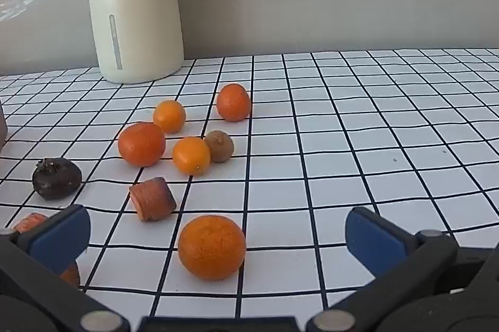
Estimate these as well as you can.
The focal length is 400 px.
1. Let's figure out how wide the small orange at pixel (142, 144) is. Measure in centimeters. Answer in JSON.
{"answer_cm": 4.1}
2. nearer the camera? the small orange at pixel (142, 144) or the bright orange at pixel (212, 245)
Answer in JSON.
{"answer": "bright orange"}
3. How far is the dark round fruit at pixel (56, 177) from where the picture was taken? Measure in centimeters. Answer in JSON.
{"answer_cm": 29.8}
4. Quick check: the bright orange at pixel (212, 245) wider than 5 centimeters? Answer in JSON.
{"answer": false}
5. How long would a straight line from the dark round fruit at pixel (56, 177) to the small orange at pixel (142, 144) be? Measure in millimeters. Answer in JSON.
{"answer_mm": 77}
